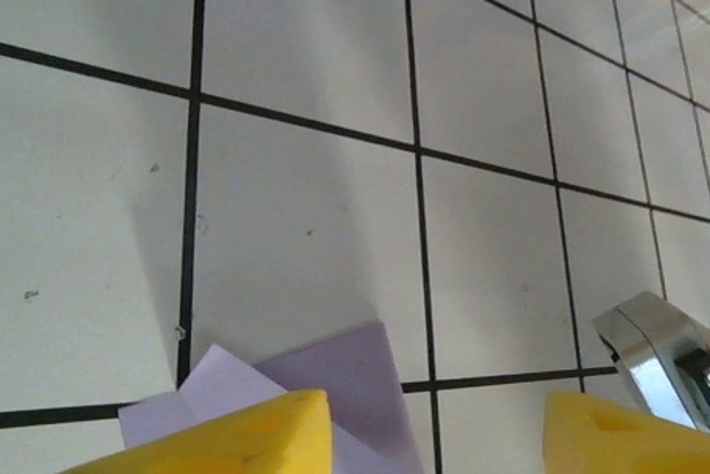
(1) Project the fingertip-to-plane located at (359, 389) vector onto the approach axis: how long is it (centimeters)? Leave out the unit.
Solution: 10
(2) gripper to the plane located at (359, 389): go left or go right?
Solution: left
